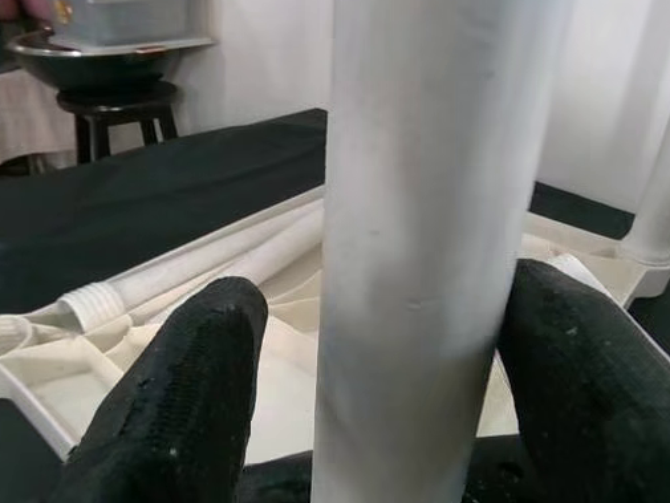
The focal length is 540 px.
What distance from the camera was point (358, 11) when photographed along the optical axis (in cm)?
6.2

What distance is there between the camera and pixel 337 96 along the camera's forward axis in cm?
7.0

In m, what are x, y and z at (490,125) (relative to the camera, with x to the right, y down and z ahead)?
(0.019, -0.015, 0.064)

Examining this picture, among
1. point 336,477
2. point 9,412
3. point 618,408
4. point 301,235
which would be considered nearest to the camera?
point 618,408

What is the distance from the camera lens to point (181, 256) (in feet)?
1.63

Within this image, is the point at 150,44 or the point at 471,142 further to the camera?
the point at 150,44

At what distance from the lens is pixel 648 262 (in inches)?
20.64

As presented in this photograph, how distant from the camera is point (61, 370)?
390mm

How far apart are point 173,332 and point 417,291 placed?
0.04m

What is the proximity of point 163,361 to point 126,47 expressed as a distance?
1004 millimetres

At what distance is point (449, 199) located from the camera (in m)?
0.07

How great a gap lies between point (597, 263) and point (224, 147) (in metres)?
0.53

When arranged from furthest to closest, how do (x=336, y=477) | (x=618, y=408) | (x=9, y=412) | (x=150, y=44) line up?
(x=150, y=44) > (x=9, y=412) > (x=336, y=477) > (x=618, y=408)

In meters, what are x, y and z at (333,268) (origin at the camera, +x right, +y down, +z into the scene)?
(0.000, 0.002, 0.079)

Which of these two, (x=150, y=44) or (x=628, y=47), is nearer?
(x=628, y=47)

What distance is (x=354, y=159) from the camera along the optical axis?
0.07 meters

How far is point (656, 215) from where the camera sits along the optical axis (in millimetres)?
523

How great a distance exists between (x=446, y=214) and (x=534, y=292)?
0.03 metres

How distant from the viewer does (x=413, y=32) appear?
6.0 cm

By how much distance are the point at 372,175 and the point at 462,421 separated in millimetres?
42

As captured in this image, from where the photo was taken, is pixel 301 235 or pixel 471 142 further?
pixel 301 235

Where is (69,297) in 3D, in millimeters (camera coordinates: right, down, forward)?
(-206, 36, 425)

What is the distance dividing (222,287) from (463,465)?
0.164 ft
